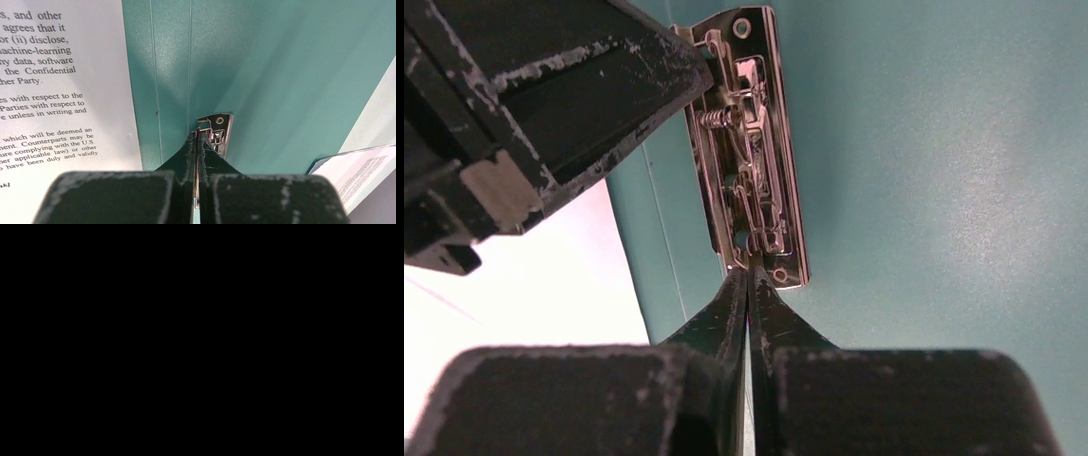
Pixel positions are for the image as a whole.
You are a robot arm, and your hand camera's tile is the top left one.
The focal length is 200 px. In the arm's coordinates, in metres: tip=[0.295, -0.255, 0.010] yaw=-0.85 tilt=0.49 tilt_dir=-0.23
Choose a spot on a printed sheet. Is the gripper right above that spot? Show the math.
Printed sheet: at (60, 93)
Going straight down, the gripper lands at: (197, 137)
Error right in the picture: about -0.071 m
Error up in the picture: about 0.054 m
Picture right, in the arm's axes = (cos(yaw), sin(yaw)) = (cos(-0.85), sin(-0.85)) = (0.660, -0.751)
Picture up, in the arm's axes = (-sin(yaw), cos(yaw)) = (0.751, 0.660)
Move = error right * picture right + error up * picture up = -0.071 * (0.660, -0.751) + 0.054 * (0.751, 0.660) = (-0.006, 0.089) m
Target = tip + move = (0.295, -0.255) + (-0.006, 0.089) = (0.289, -0.166) m
Distance to move = sqrt((-0.006)^2 + 0.089^2) = 0.089 m
Lined up (within 0.02 m)? 0.089 >= 0.02, so no
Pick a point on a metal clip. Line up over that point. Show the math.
Metal clip: at (217, 133)
Going straight down, the gripper lands at: (197, 137)
Error right in the picture: about 0.016 m
Error up in the picture: about 0.001 m
Picture right, in the arm's axes = (cos(yaw), sin(yaw)) = (cos(-0.85), sin(-0.85)) = (0.660, -0.751)
Picture up, in the arm's axes = (-sin(yaw), cos(yaw)) = (0.751, 0.660)
Move = error right * picture right + error up * picture up = 0.016 * (0.660, -0.751) + 0.001 * (0.751, 0.660) = (0.011, -0.011) m
Target = tip + move = (0.295, -0.255) + (0.011, -0.011) = (0.306, -0.266) m
Distance to move = sqrt(0.011^2 + (-0.011)^2) = 0.016 m
Lined up to begin with (within 0.02 m)? 0.016 < 0.02, so yes
